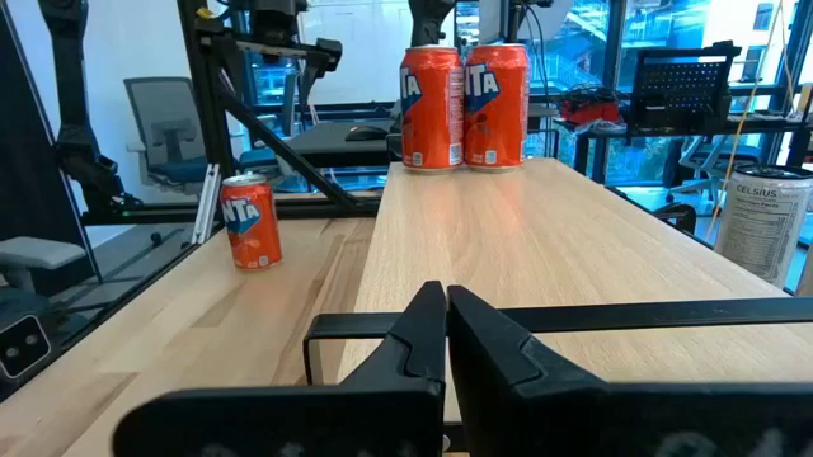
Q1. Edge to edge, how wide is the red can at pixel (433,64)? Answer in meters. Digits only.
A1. 0.060

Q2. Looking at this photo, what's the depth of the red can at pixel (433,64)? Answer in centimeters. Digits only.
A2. 38.7

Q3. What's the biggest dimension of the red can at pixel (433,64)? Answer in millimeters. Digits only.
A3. 119

